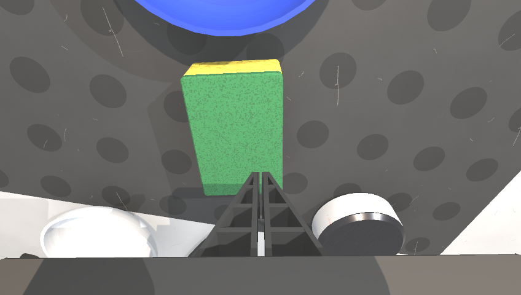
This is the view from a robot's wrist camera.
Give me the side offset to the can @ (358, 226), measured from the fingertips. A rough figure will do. In the left-right direction, the can @ (358, 226) is displaced from the claw by 3 inches to the right.
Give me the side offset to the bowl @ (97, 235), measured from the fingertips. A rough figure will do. In the left-right direction, the bowl @ (97, 235) is displaced from the claw by 7 inches to the left.
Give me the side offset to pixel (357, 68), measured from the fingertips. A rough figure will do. In the left-right direction, pixel (357, 68) is displaced from the claw by 3 inches to the right.
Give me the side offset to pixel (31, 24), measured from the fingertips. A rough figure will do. In the left-right direction, pixel (31, 24) is displaced from the claw by 6 inches to the left.
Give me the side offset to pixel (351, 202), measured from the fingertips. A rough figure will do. In the left-right direction, pixel (351, 202) is displaced from the claw by 3 inches to the right.
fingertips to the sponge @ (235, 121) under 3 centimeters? no
